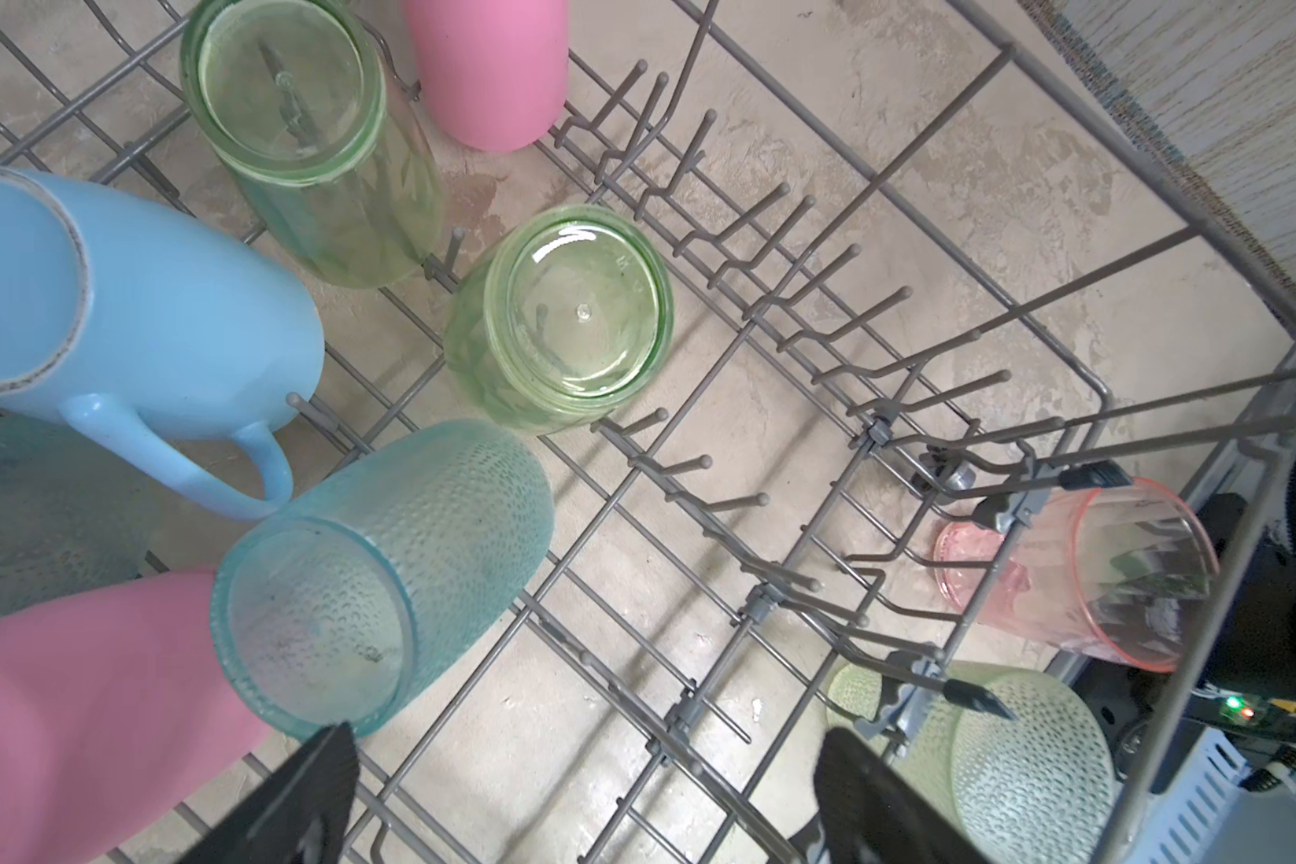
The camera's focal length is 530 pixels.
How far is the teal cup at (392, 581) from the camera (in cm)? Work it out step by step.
Physical size ≈ 5.9 cm
Endpoints: (314, 487), (457, 659)
Size in the image = sqrt((457 - 314)^2 + (659 - 487)^2) = 224 px
Depth = focal length * physical size / size in the image = 530 * 5.9 / 224 = 14.0 cm
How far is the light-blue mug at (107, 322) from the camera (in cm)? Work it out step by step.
Physical size ≈ 6.8 cm
Endpoints: (62, 422), (161, 205)
Size in the image = sqrt((161 - 62)^2 + (422 - 205)^2) = 239 px
Depth = focal length * physical size / size in the image = 530 * 6.8 / 239 = 15.1 cm
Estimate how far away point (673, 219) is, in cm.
34.2
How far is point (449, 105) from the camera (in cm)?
25.5
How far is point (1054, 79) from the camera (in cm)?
18.5
